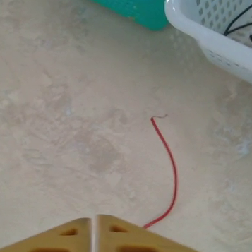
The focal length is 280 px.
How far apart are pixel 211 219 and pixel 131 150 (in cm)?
11.4

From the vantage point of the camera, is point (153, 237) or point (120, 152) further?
point (120, 152)

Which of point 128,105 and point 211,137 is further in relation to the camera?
point 128,105

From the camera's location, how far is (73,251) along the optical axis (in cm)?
6.7

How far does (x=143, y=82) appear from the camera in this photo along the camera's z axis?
0.37 m

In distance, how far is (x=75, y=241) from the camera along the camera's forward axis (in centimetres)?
7.1

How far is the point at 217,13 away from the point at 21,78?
29.3 cm

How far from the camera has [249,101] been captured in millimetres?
333

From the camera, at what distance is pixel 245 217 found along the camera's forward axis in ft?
0.95

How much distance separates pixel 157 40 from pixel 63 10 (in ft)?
0.59

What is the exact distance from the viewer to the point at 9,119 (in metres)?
0.41

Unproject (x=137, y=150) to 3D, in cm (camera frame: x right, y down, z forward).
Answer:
(1.3, 2.9, 34.2)

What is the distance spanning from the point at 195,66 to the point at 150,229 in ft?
0.68

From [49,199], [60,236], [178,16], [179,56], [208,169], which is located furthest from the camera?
[179,56]

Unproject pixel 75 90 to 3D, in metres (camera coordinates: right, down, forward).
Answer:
(-0.073, -0.051, 0.395)

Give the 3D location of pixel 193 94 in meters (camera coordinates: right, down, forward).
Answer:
(0.082, -0.039, 0.351)

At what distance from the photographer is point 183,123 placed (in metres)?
0.34

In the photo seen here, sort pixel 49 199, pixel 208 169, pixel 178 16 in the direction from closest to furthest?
1. pixel 178 16
2. pixel 208 169
3. pixel 49 199

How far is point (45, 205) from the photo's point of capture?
34.2 centimetres

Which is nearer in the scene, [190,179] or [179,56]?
[190,179]

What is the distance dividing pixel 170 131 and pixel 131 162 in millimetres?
59

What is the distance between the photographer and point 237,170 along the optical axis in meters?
0.31

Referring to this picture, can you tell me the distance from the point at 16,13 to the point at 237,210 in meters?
0.47
